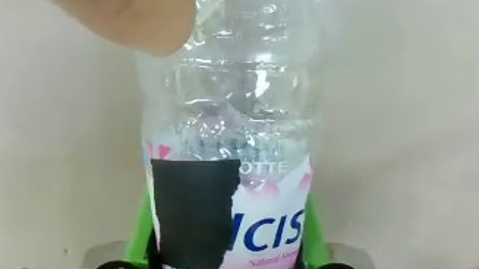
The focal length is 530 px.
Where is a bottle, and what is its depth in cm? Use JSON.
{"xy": [230, 126], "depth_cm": 10.9}
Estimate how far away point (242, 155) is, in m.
0.109
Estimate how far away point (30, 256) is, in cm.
17.2
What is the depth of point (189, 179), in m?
0.111
